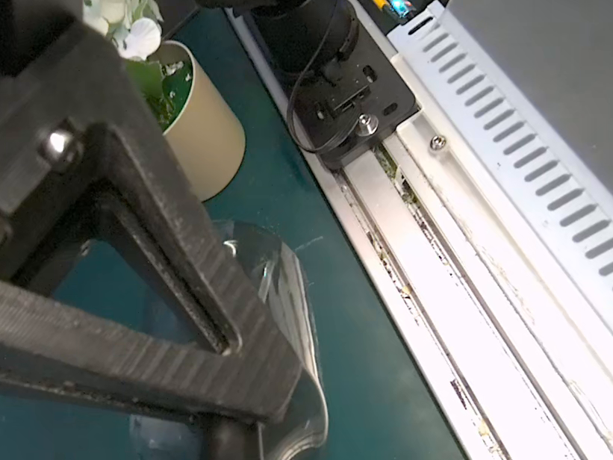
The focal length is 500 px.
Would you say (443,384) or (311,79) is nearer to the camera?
(443,384)

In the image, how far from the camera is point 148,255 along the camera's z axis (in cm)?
10.8

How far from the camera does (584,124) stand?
30.7cm

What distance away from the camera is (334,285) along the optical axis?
32.4 centimetres

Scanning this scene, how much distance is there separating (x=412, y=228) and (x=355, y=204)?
4.1 cm

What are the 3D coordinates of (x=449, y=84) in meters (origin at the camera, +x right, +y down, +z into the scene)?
(0.085, -0.081, 0.339)

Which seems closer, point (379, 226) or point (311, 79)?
point (379, 226)

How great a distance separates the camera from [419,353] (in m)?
0.288

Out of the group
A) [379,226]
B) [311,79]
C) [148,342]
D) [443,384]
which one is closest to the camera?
[148,342]

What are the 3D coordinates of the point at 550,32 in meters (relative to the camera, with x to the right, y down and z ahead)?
(0.141, -0.106, 0.337)

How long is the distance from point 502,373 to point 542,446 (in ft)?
0.120

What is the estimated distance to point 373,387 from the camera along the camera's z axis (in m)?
0.296

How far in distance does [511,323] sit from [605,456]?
7.0cm

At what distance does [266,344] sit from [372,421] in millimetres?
204

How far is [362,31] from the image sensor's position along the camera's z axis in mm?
370

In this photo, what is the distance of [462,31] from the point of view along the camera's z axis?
0.354 meters

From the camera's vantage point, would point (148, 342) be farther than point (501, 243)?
No

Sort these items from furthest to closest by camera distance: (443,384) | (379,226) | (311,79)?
(311,79) > (379,226) > (443,384)

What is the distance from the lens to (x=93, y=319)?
0.087m

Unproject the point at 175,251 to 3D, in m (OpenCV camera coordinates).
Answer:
(-0.028, 0.005, 0.103)

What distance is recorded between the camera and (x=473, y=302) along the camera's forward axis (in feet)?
0.951

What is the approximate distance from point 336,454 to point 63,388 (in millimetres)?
224

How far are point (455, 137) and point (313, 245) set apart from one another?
0.343ft
